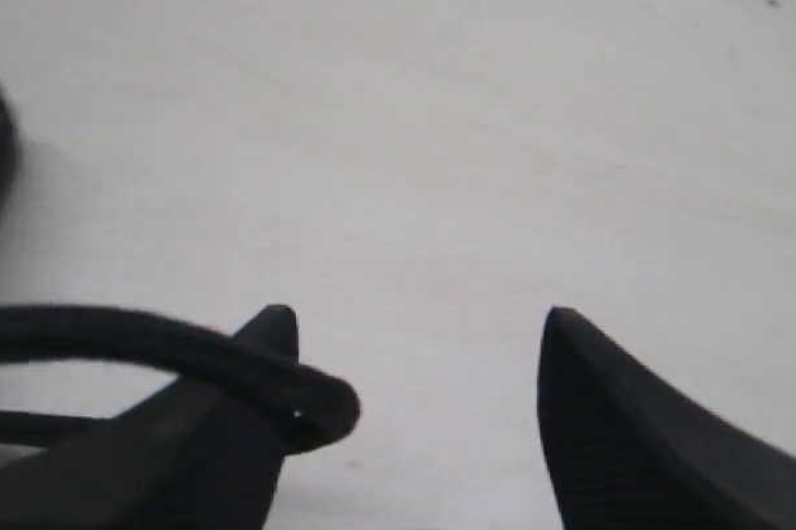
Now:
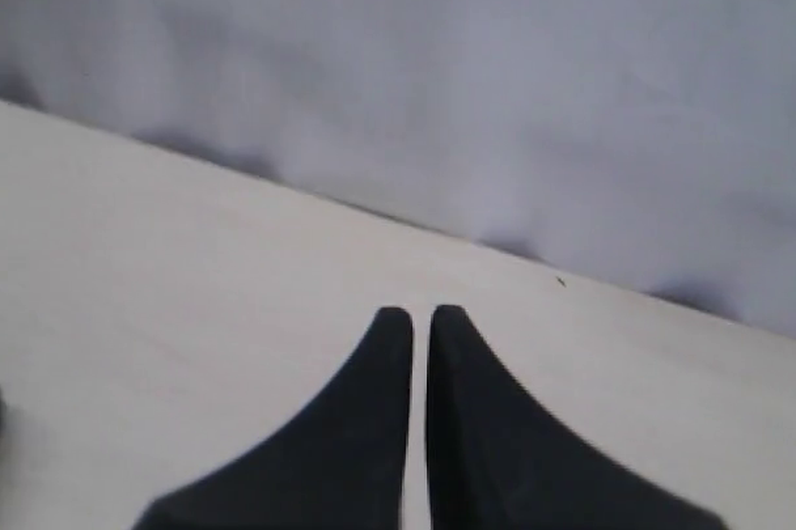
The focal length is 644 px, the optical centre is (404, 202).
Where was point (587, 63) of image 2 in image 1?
out of view
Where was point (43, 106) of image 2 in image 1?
out of view
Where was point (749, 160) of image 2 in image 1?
out of view
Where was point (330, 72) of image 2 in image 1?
out of view
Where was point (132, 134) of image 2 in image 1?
out of view
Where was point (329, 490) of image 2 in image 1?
on the gripper
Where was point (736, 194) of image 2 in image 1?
out of view
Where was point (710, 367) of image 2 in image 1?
out of view
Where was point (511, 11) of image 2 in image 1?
out of view
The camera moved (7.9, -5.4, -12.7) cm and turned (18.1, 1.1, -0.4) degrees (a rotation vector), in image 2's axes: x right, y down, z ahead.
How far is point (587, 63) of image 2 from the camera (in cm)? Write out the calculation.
Same point in image 1: out of view, so can't triangulate
Estimated depth ≈ 42.5 cm
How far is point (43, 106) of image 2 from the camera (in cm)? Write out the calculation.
Same point in image 1: out of view, so can't triangulate
Estimated depth ≈ 51.4 cm
